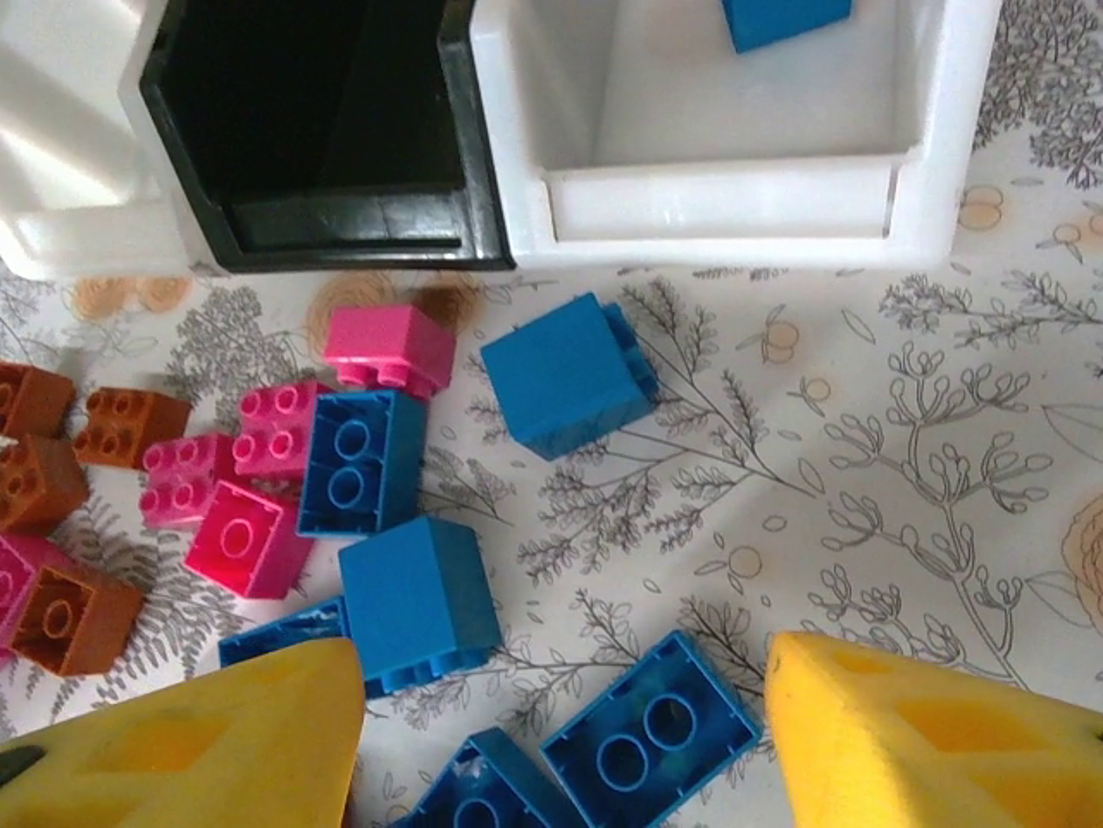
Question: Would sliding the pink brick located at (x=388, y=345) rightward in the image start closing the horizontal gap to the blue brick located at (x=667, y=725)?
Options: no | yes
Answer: yes

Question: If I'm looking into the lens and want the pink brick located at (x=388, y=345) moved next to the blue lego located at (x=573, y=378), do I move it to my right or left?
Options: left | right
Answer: left

